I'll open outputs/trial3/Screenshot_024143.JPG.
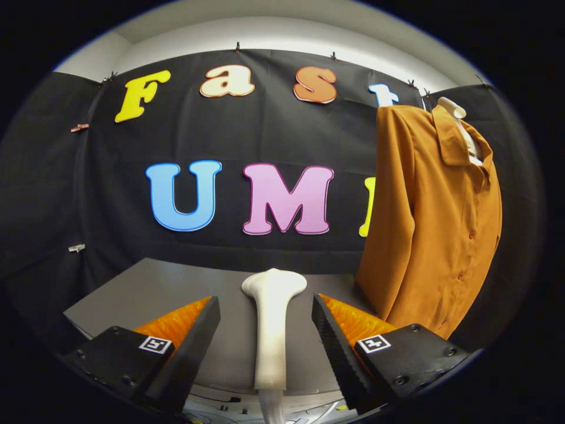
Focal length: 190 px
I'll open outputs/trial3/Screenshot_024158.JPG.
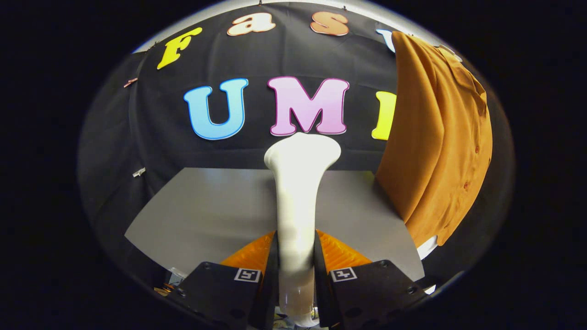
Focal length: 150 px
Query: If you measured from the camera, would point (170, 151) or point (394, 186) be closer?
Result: point (394, 186)
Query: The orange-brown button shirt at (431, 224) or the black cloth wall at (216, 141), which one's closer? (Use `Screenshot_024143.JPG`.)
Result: the orange-brown button shirt
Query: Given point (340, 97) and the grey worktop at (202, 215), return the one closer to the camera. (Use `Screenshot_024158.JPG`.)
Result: the grey worktop at (202, 215)
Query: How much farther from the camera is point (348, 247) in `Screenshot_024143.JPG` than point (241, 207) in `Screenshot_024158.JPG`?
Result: 59.4 cm
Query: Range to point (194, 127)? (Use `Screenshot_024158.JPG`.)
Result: 61.1 cm
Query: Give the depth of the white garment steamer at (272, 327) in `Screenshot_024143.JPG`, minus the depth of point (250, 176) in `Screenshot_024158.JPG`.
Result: -12.4 cm
